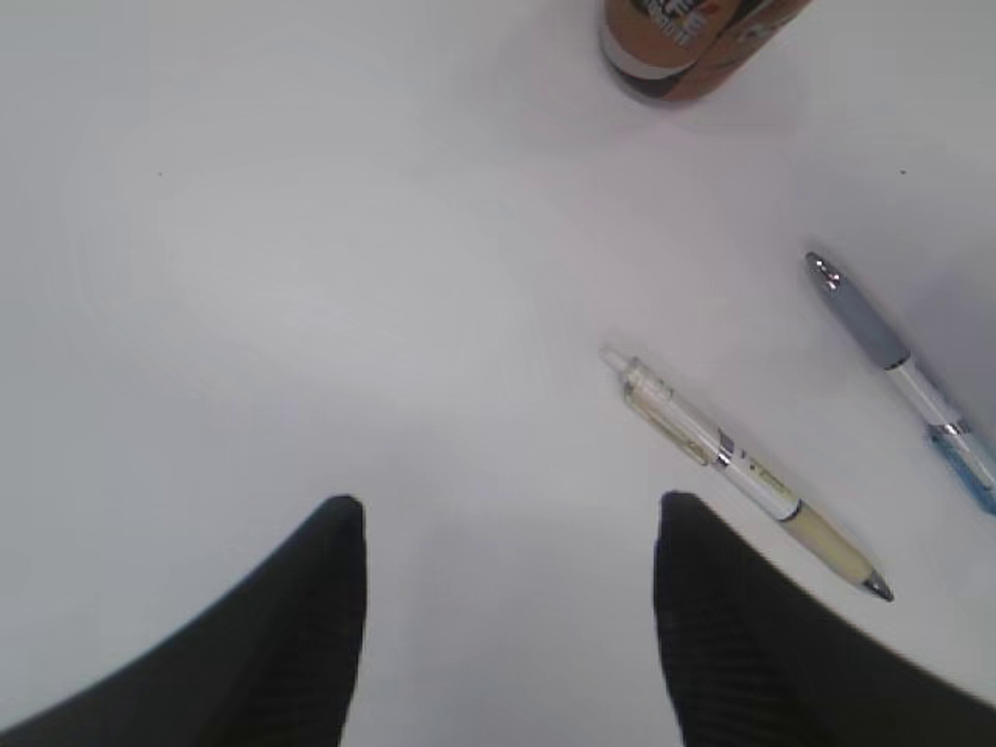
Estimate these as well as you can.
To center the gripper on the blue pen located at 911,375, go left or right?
right

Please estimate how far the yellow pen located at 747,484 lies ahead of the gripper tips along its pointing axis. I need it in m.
roughly 0.152 meters

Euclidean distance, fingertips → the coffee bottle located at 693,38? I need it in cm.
roughly 19.3 centimeters

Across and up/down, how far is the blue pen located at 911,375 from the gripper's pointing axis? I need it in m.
0.159 meters to the right, 0.047 meters down

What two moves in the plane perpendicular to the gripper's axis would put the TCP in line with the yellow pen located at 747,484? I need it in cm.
9.1 centimeters to the right, 8.0 centimeters down

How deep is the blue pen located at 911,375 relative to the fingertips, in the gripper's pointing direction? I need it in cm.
roughly 18.0 centimeters

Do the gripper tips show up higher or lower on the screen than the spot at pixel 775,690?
higher

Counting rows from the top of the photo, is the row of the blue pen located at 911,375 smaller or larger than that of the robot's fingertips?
smaller

